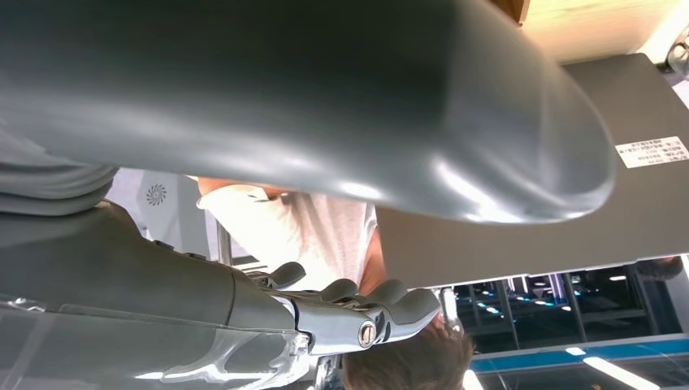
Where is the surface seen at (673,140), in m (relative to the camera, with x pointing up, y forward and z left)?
(0.060, 0.353, -0.335)

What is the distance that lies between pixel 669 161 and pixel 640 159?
26 mm

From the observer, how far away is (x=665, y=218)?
32.4cm

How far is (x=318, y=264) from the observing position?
26.54 inches

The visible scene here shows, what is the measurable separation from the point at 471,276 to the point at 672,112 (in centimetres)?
28.4

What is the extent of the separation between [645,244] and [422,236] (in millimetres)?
201

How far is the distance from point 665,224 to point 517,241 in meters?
0.134

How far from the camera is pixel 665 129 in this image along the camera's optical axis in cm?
35.9

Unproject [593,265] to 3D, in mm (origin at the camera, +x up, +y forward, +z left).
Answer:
(-60, 317, -228)

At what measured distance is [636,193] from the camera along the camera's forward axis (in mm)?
336

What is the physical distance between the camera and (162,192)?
1.356 m

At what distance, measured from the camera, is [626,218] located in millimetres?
328

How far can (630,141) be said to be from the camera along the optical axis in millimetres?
357

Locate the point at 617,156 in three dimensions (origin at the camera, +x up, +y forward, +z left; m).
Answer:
(0.044, 0.353, -0.279)

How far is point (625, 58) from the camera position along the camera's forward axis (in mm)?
402

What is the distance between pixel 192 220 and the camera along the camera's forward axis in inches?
54.99

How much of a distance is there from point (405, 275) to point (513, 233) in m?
0.112
